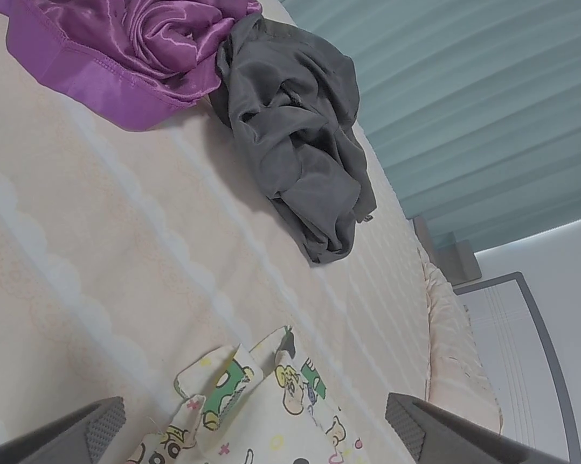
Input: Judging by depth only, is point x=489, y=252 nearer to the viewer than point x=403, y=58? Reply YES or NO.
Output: NO.
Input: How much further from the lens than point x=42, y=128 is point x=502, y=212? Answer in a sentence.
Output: The offset in depth of point x=502, y=212 relative to point x=42, y=128 is 129.0 cm.
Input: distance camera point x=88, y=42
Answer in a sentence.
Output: The camera is separated from point x=88, y=42 by 16.2 cm.
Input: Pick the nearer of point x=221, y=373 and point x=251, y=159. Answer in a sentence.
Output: Of point x=221, y=373 and point x=251, y=159, the one in front from the camera's view is point x=221, y=373.
